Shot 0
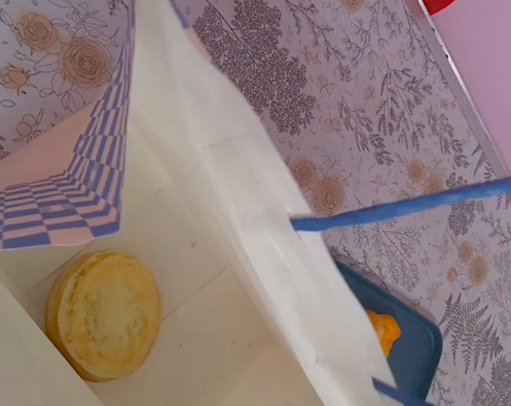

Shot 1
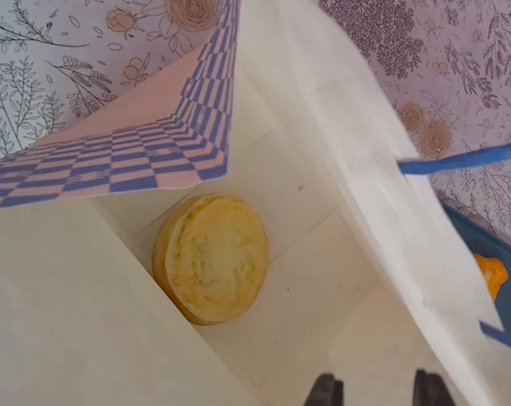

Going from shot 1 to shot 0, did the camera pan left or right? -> right
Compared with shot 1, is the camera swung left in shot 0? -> no
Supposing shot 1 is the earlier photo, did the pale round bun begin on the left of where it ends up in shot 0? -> no
